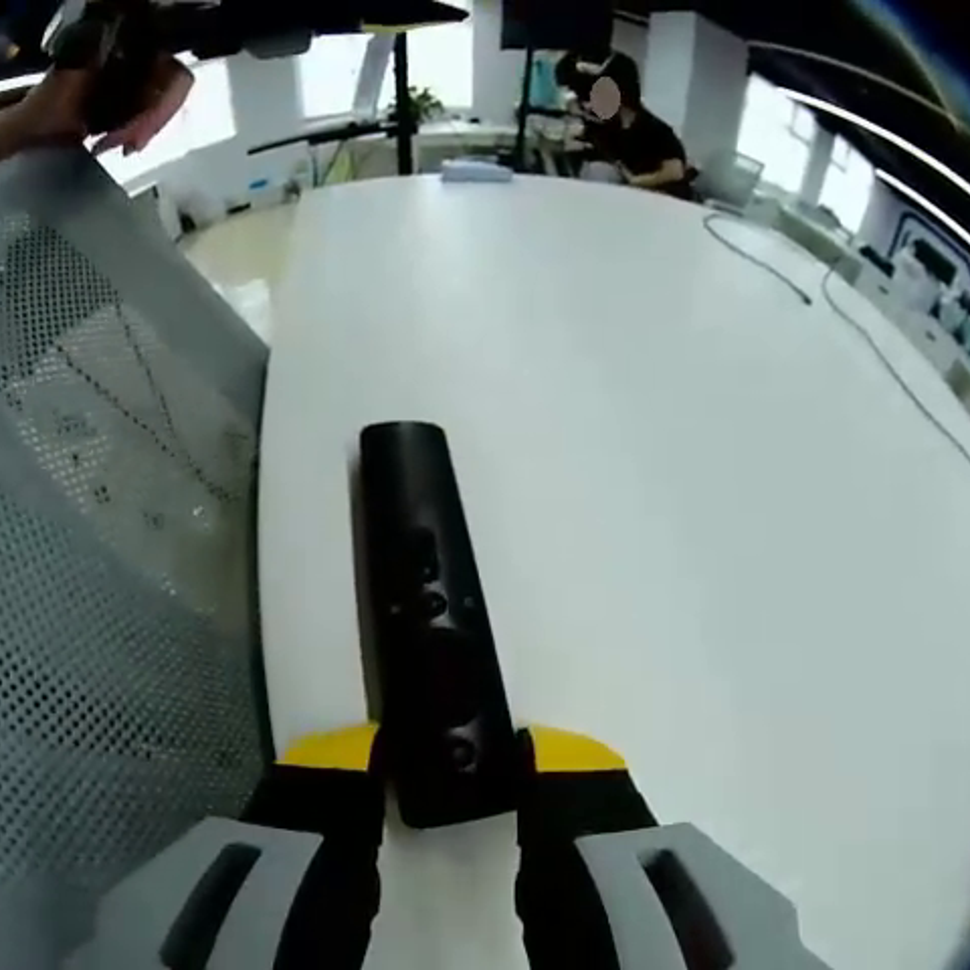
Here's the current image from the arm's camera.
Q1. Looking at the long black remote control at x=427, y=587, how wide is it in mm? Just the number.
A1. 34

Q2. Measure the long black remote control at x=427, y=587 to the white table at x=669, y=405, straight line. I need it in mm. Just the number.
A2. 179

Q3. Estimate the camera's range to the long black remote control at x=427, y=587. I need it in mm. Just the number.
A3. 127

